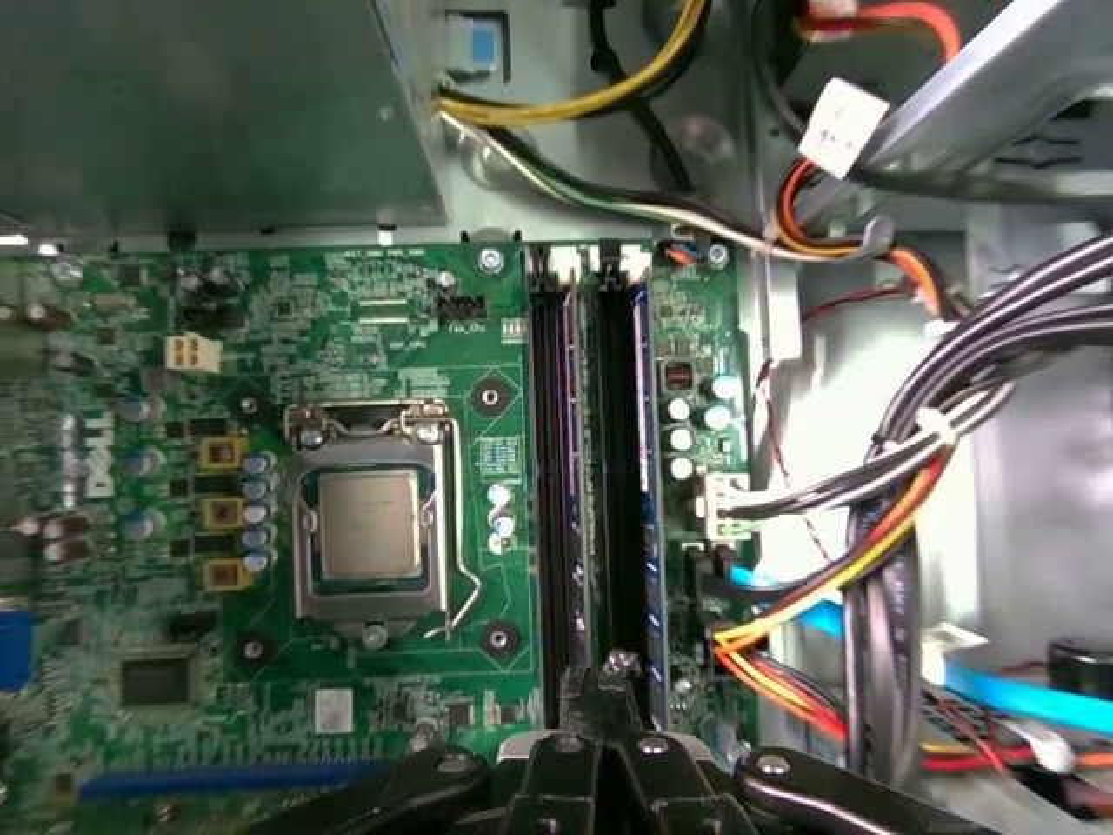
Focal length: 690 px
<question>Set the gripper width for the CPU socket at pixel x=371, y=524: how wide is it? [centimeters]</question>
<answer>roughly 4.9 cm</answer>
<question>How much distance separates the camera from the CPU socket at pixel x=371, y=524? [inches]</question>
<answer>I'd say 8.2 in.</answer>
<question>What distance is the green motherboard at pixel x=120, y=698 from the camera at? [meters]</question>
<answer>Roughly 0.207 m.</answer>
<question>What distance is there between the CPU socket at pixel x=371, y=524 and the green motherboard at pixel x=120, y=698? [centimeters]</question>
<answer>Straight line: 9.3 cm.</answer>
